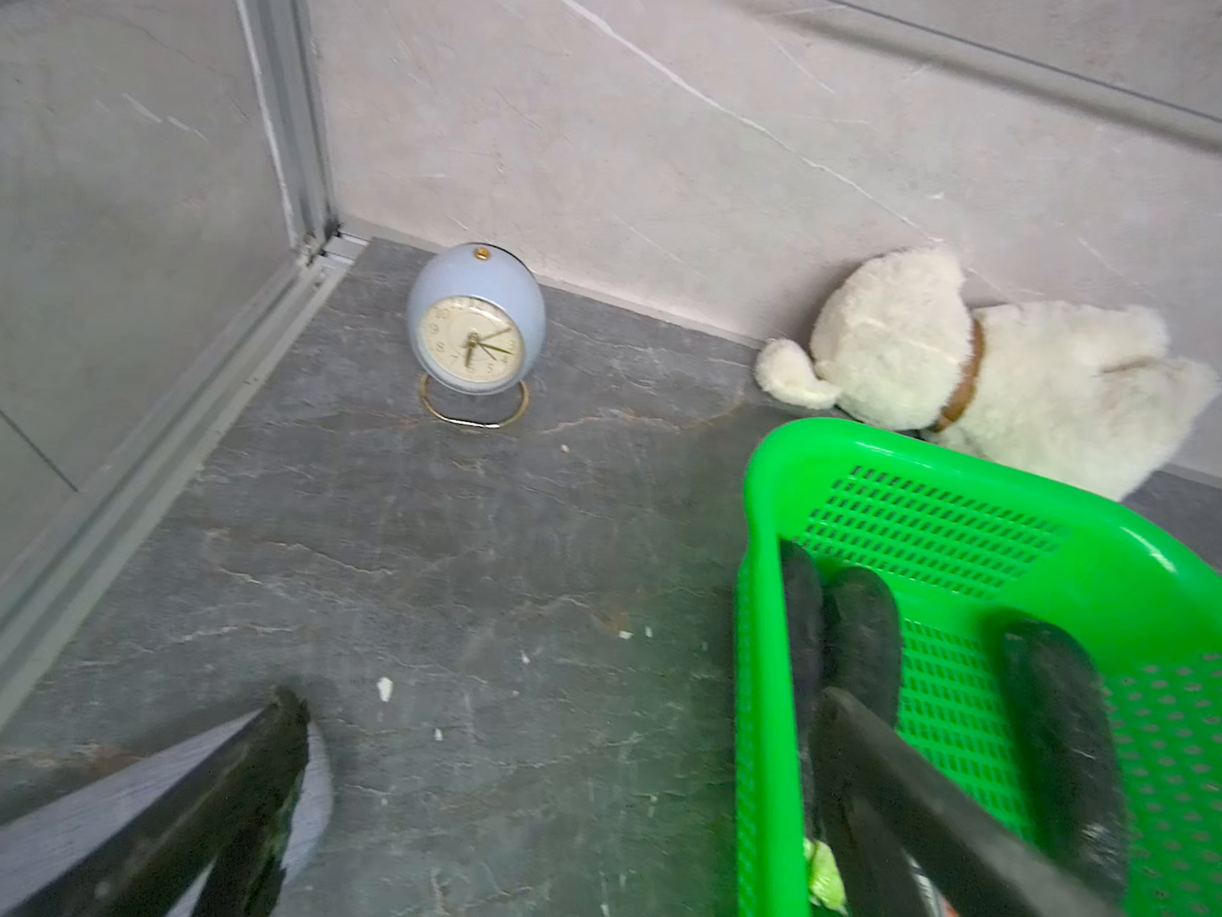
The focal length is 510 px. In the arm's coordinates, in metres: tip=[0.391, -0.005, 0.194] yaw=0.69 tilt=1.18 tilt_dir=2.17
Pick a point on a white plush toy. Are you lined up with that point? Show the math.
White plush toy: pixel (1042, 387)
Spot straight below the gripper: (480, 829)
Error right in the picture ≈ 0.359 m
Error up in the picture ≈ 0.230 m
Picture right, in the arm's axes = (cos(yaw), sin(yaw)) = (cos(0.69), sin(0.69)) = (0.771, 0.637)
Picture up, in the arm's axes = (-sin(yaw), cos(yaw)) = (-0.637, 0.771)
Move = error right * picture right + error up * picture up = 0.359 * (0.771, 0.637) + 0.230 * (-0.637, 0.771) = (0.130, 0.406) m
Goal = tip + move = (0.391, -0.005) + (0.130, 0.406) = (0.521, 0.401) m
Distance to move = sqrt(0.130^2 + 0.406^2) = 0.426 m
Lined up (within 0.02 m)? 0.426 >= 0.02, so no
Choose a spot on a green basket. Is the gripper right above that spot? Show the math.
Green basket: pixel (981, 539)
Spot straight below the gripper: (480, 829)
Error right in the picture ≈ 0.276 m
Error up in the picture ≈ 0.129 m
Picture right, in the arm's axes = (cos(yaw), sin(yaw)) = (cos(0.69), sin(0.69)) = (0.771, 0.637)
Picture up, in the arm's axes = (-sin(yaw), cos(yaw)) = (-0.637, 0.771)
Move = error right * picture right + error up * picture up = 0.276 * (0.771, 0.637) + 0.129 * (-0.637, 0.771) = (0.131, 0.275) m
Goal = tip + move = (0.391, -0.005) + (0.131, 0.275) = (0.522, 0.270) m
Distance to move = sqrt(0.131^2 + 0.275^2) = 0.305 m
Lined up (within 0.02 m)? 0.305 >= 0.02, so no
